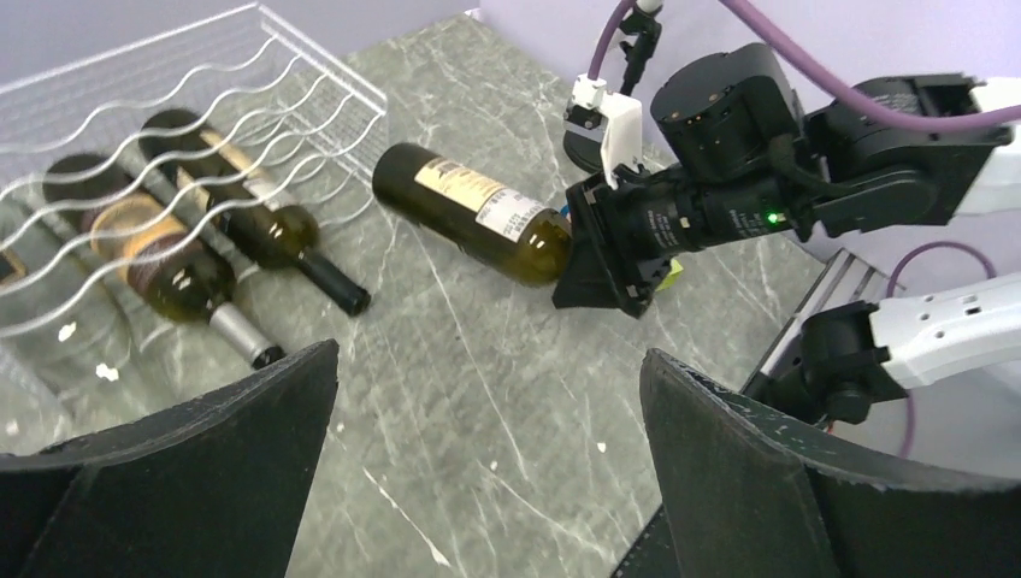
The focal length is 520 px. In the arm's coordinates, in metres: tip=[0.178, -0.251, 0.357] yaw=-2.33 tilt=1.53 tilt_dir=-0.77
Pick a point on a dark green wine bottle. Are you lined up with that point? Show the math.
Dark green wine bottle: pixel (271, 229)
Where the gripper would land, going straight down: (416, 561)
Offset right in the picture ≈ -0.171 m
Offset up in the picture ≈ 0.264 m
Picture right, in the arm's axes = (cos(yaw), sin(yaw)) = (cos(-2.33), sin(-2.33)) = (-0.688, -0.725)
Picture up, in the arm's axes = (-sin(yaw), cos(yaw)) = (0.725, -0.688)
Move = offset right * picture right + offset up * picture up = -0.171 * (-0.688, -0.725) + 0.264 * (0.725, -0.688) = (0.309, -0.058) m
Target = tip + move = (0.178, -0.251) + (0.309, -0.058) = (0.487, -0.309) m
Distance to move = sqrt(0.309^2 + (-0.058)^2) = 0.314 m
Lined up (within 0.02 m)? 0.314 >= 0.02, so no
